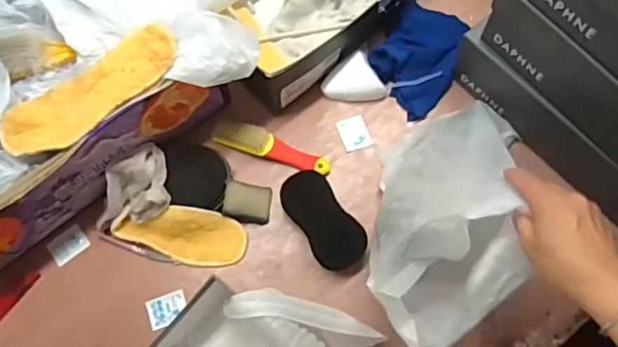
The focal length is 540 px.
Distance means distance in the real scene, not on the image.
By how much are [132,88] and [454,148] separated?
0.365 meters

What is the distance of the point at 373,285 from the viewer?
1.711ft

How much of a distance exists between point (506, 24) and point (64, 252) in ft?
1.932

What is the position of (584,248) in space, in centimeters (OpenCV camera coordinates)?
(22.7, 6.1, 44.5)

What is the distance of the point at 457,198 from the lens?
51.6 centimetres

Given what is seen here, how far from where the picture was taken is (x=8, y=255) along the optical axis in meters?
0.636

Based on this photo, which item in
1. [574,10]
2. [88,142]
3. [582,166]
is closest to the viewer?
[574,10]

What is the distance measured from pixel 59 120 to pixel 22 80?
2.99 inches

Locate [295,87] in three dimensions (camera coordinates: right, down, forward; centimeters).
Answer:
(-1.8, -11.1, 69.4)

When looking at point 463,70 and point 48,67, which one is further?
point 463,70

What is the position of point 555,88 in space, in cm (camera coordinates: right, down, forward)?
(27.6, -9.6, 60.6)

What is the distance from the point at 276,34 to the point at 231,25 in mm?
159

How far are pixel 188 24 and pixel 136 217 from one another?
237 millimetres

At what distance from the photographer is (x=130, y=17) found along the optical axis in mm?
591

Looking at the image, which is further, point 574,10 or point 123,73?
point 123,73

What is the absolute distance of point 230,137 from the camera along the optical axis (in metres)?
0.694

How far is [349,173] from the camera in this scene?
27.44 inches

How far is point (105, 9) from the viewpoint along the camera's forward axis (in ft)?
1.937

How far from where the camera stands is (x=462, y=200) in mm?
508

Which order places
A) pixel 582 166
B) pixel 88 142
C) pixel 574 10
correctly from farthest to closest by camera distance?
1. pixel 582 166
2. pixel 88 142
3. pixel 574 10

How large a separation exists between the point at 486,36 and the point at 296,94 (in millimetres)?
241

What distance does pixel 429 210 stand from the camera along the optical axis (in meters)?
0.511

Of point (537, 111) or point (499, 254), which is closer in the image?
point (499, 254)
